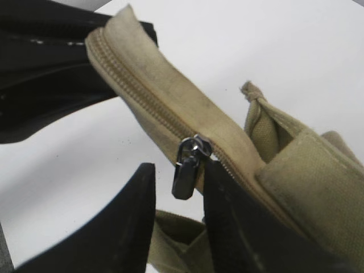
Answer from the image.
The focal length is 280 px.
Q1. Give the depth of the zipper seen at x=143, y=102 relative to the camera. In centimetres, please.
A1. About 10.4 cm from the camera.

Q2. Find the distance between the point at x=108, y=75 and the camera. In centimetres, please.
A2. Its depth is about 10.1 cm.

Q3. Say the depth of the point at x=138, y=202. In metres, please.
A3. It's 0.085 m away.

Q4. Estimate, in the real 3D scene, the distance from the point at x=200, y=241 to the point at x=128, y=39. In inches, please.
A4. approx 3.2 in

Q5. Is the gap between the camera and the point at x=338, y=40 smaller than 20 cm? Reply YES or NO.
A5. NO

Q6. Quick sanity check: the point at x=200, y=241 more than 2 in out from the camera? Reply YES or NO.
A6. YES

